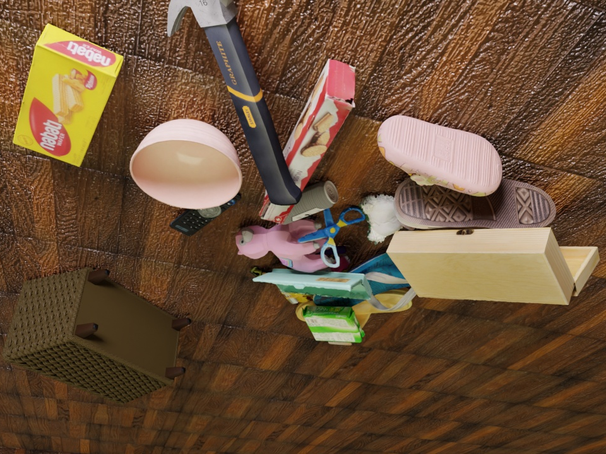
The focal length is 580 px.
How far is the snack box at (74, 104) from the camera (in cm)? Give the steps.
Edges: (84, 39), (38, 152)
Real span parallel to the image plane ≈ 16.0 cm
Apparent span = sqrt((84 - 38)^2 + (152 - 39)^2) = 122 px
Depth = focal length * real span / apparent span = 580 * 16.0 / 122 = 76.1 cm
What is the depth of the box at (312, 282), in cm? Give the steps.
Edges: (253, 278), (371, 291)
Real span parallel to the image plane ≈ 21.6 cm
Apparent span = sqrt((371 - 253)^2 + (291 - 278)^2) = 119 px
Depth = focal length * real span / apparent span = 580 * 21.6 / 119 = 105.3 cm
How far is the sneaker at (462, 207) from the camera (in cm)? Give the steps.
Edges: (394, 203), (555, 204)
Real span parallel to the image plane ≈ 25.7 cm
Apparent span = sqrt((555 - 394)^2 + (204 - 203)^2) = 161 px
Depth = focal length * real span / apparent span = 580 * 25.7 / 161 = 92.6 cm
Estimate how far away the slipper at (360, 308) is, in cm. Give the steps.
Edges: (296, 317), (412, 303)
Real span parallel to the image plane ≈ 24.6 cm
Apparent span = sqrt((412 - 296)^2 + (317 - 303)^2) = 117 px
Depth = focal length * real span / apparent span = 580 * 24.6 / 117 = 121.9 cm
